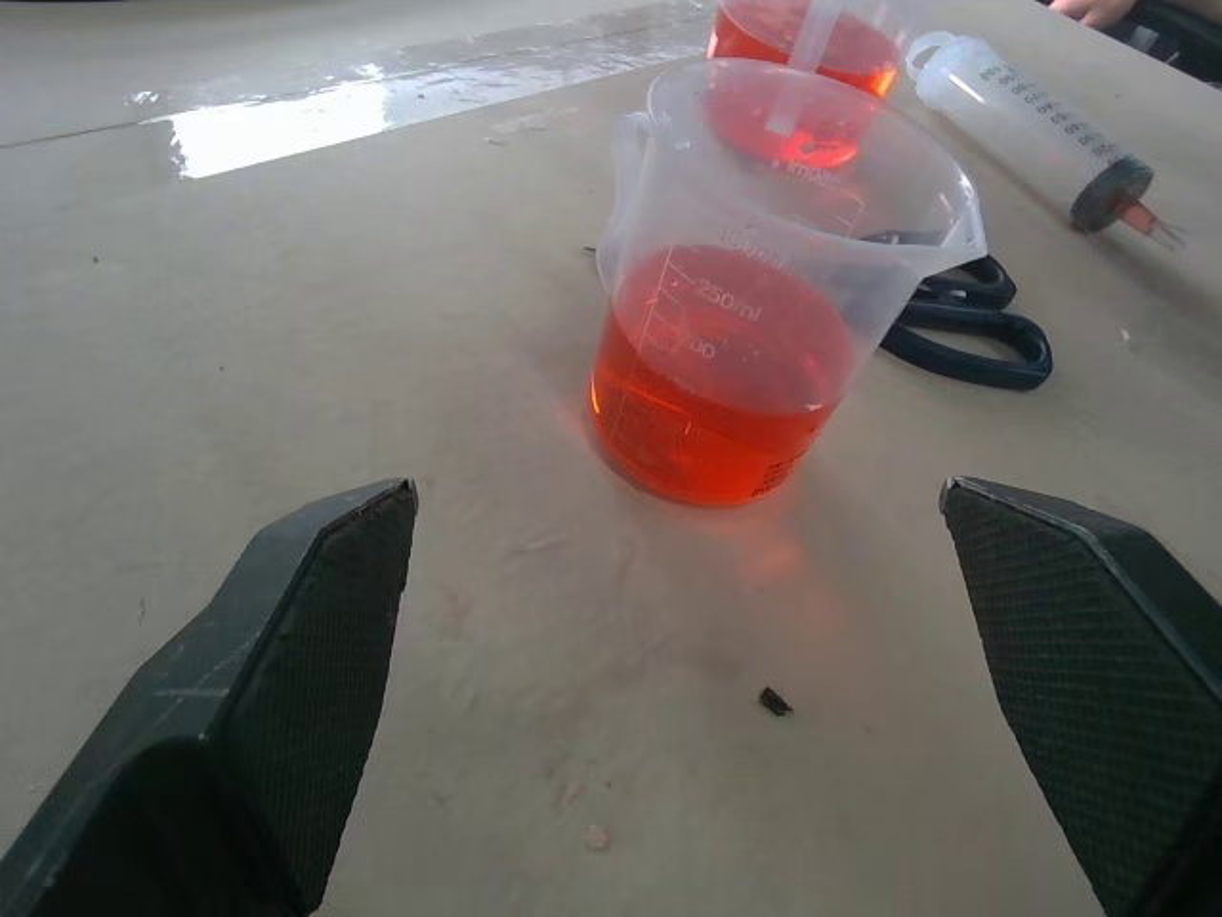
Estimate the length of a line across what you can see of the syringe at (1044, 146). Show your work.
Physical span: about 3.9 cm
Edges: (1021, 178), (1073, 109)
Apparent span = sqrt((1073 - 1021)^2 + (178 - 109)^2) = 86 px
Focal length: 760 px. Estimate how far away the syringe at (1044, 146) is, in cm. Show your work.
Depth = focal length * physical span / apparent span = 760 * 3.9 / 86 = 34.5 cm
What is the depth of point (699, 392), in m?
0.163
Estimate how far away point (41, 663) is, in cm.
12.4
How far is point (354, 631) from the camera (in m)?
0.077
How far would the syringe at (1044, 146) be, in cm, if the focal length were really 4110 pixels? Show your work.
Depth = focal length * physical span / apparent span = 4110 * 3.9 / 86 = 186.4 cm
